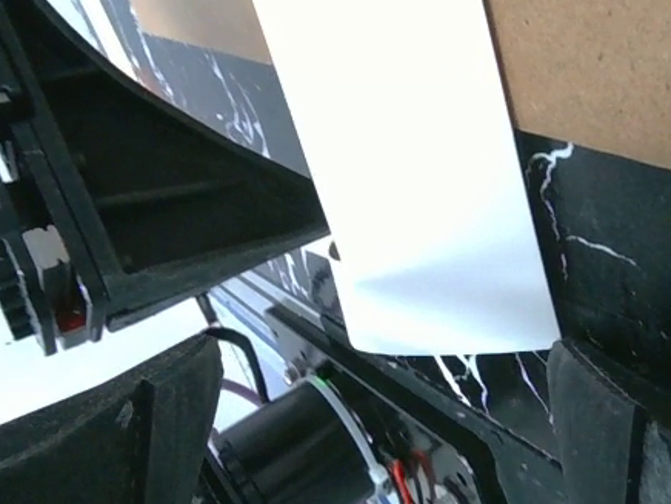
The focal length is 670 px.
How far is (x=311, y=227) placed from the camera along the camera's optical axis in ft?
0.67

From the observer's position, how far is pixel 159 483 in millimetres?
118

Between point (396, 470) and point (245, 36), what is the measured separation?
0.19 m

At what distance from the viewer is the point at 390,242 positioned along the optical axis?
167 millimetres

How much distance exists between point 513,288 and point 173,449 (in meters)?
0.08

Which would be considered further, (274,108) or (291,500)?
(291,500)

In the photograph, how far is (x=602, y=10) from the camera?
94 millimetres

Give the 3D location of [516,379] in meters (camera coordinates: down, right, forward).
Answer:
(0.034, 0.049, 0.174)

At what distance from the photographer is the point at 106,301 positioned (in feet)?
0.55

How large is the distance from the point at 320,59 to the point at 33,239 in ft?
0.25

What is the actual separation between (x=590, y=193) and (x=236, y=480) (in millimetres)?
207

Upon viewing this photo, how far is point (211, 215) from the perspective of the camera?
0.20 metres

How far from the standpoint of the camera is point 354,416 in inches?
11.36

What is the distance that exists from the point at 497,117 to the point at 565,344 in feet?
0.16

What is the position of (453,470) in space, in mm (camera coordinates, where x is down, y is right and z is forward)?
(80, 43, 237)

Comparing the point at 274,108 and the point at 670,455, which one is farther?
the point at 274,108

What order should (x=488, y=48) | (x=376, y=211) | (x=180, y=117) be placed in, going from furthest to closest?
(x=180, y=117) → (x=376, y=211) → (x=488, y=48)

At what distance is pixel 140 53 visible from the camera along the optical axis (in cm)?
36.9

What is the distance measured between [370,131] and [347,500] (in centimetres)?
18.9

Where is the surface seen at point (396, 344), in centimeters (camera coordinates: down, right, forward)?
(2.5, 1.7, 18.2)

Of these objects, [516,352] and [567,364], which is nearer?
[567,364]

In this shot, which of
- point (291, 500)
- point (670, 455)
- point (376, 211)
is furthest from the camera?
point (291, 500)

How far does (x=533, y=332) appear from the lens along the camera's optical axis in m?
0.15
